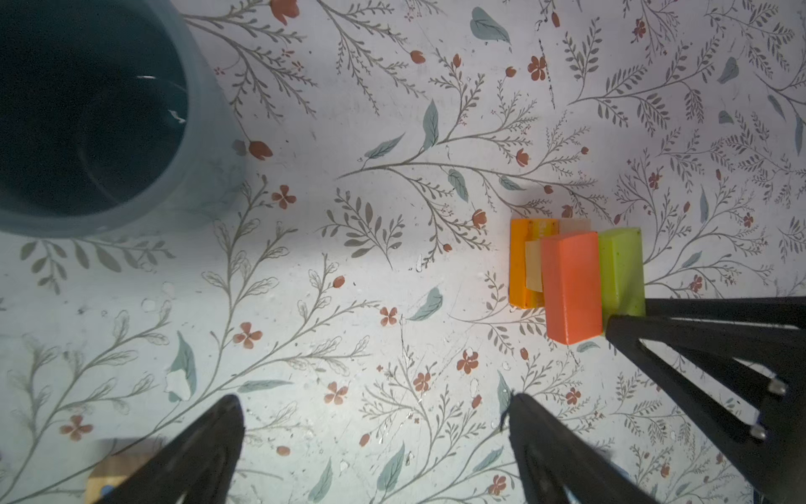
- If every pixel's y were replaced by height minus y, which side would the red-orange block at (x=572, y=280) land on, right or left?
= right
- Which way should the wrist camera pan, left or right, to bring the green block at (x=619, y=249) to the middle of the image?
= right
